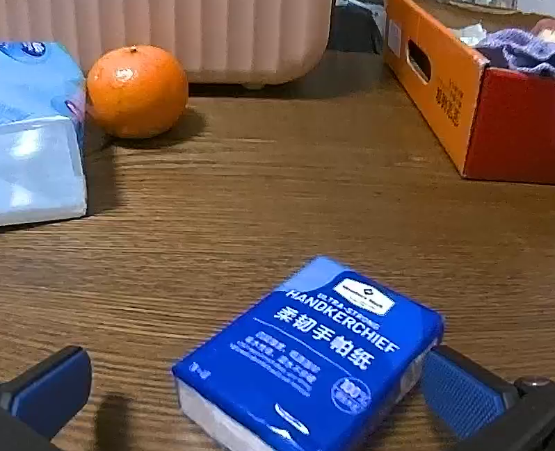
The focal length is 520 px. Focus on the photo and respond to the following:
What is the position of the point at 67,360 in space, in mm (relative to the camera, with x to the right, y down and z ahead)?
(-53, 34, 121)

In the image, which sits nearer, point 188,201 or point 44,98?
point 44,98

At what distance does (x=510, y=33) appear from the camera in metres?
0.277

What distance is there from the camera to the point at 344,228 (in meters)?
0.246

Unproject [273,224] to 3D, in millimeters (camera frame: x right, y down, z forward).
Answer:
(-2, 0, 246)

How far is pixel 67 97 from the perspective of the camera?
0.776ft

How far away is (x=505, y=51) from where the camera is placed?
25.6 centimetres

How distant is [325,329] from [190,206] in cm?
12.2

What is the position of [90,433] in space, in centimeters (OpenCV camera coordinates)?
(-5.9, 6.7, 14.9)

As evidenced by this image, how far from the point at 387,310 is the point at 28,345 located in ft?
0.428

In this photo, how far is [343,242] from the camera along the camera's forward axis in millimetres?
238

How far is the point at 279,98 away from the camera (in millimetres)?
371

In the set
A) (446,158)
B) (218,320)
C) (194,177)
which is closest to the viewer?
(218,320)

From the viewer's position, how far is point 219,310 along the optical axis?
19.9 centimetres

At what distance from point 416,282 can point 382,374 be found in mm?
81

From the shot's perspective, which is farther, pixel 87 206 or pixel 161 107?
pixel 161 107

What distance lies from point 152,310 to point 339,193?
0.395 ft

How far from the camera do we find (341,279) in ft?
0.583

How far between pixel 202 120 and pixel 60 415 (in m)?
0.251

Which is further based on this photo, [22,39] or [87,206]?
[22,39]

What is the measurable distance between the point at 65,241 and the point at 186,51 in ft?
0.579

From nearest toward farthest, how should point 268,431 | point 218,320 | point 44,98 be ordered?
1. point 268,431
2. point 218,320
3. point 44,98

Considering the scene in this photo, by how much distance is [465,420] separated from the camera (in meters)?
0.115
